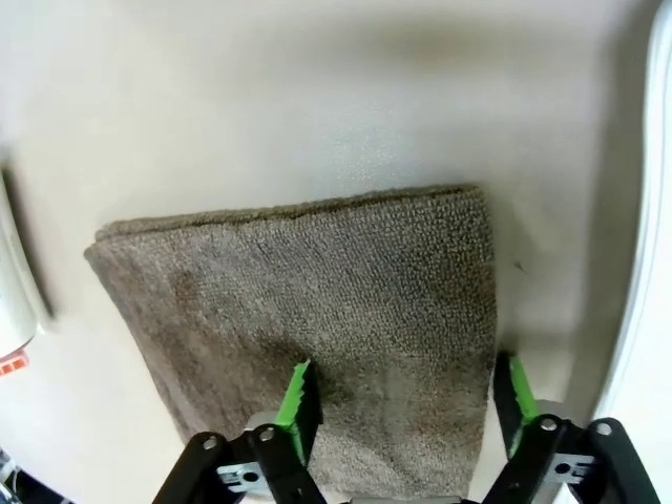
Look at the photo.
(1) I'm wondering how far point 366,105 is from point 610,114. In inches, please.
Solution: 3.2in.
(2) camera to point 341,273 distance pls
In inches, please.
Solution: 5.1in.
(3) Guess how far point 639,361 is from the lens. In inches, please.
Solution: 4.7in.
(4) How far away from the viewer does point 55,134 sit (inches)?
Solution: 5.6in.
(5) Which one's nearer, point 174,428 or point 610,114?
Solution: Point 610,114.
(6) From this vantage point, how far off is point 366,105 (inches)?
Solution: 4.4in.
